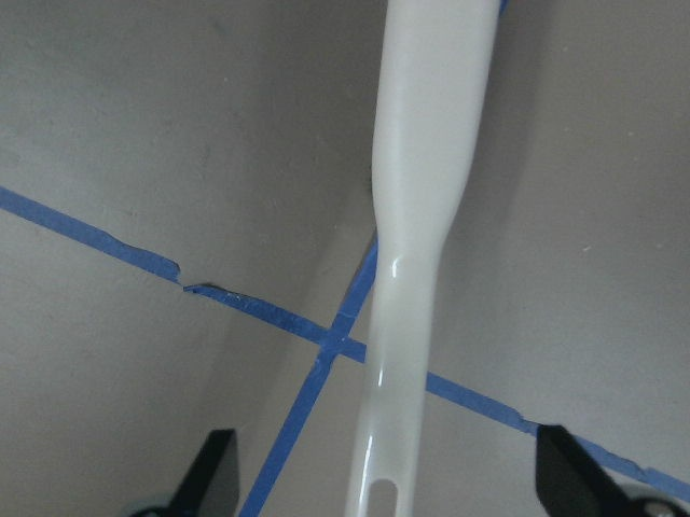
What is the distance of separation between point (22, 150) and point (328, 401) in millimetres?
190

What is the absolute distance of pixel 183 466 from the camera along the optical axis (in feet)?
0.878

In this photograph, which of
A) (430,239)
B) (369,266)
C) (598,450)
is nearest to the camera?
(430,239)

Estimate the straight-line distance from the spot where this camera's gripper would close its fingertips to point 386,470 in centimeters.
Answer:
3.6

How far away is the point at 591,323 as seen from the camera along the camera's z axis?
250mm

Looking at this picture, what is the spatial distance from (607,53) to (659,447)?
0.204 metres

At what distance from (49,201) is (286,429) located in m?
0.162

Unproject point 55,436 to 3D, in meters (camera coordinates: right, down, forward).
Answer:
(-0.154, 0.094, 0.264)

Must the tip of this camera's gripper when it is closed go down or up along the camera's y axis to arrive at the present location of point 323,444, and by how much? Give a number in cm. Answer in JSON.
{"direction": "down", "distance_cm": 4.0}

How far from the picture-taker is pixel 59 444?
0.868 ft

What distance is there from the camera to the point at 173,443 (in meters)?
0.265

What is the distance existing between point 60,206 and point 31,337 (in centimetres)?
7.0

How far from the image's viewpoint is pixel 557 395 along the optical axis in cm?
25.9

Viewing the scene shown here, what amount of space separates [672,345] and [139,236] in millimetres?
270

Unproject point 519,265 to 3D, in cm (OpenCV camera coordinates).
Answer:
(8.4, 0.3, 24.4)

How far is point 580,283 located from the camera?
0.246 m

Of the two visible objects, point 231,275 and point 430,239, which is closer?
point 430,239

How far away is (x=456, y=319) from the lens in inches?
9.82

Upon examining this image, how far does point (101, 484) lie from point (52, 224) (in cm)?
14.2

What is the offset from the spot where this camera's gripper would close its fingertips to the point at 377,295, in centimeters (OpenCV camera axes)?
(0.0, -4.4, 3.3)

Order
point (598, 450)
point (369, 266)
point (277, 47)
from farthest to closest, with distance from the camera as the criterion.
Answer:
point (598, 450) > point (369, 266) > point (277, 47)

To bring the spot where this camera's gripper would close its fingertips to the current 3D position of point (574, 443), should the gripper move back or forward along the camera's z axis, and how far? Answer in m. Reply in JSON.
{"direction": "back", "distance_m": 0.029}

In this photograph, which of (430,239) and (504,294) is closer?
(430,239)

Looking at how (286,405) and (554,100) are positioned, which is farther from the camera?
(286,405)

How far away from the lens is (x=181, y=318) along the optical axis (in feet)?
0.819

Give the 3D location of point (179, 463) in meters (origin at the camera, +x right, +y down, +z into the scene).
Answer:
(-0.089, 0.109, 0.267)

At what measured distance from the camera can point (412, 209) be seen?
186 millimetres
